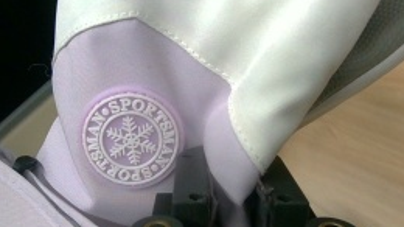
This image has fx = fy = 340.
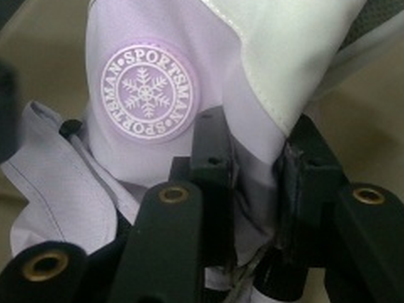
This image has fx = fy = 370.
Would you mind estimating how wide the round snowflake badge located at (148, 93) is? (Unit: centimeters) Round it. 2
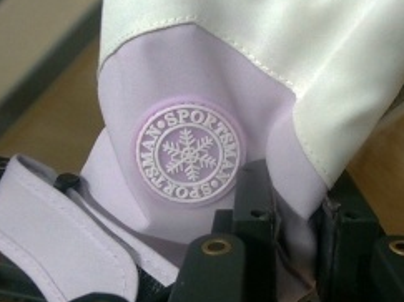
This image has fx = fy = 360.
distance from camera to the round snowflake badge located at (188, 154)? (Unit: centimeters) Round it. 9
